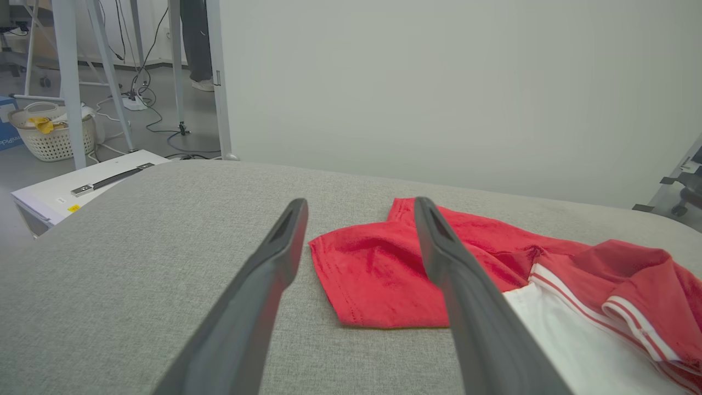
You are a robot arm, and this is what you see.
Question: Less than 100 mm from the camera: is that where the garment seen at 378,274 is?
a: No b: Yes
Answer: a: No

Question: i need the depth for the spot at pixel 491,376
a: 117 mm b: 78 mm c: 35 mm d: 52 mm
Answer: d: 52 mm

Question: Please tell me the depth of the spot at pixel 448,112 as seen from the camera.
a: 588 mm b: 295 mm
Answer: a: 588 mm

Question: Which has more distance from the camera: the spot at pixel 258,71 or the laundry basket seen at 52,134?
a: the spot at pixel 258,71 b: the laundry basket seen at 52,134
Answer: b: the laundry basket seen at 52,134

Question: Checking: how far is the spot at pixel 189,119 from my camera right now?
a: 742 mm b: 1439 mm
Answer: b: 1439 mm

Question: What depth would a depth sensor at the camera report for the spot at pixel 582,86?
a: 537 mm b: 129 mm c: 1096 mm d: 264 mm
Answer: a: 537 mm

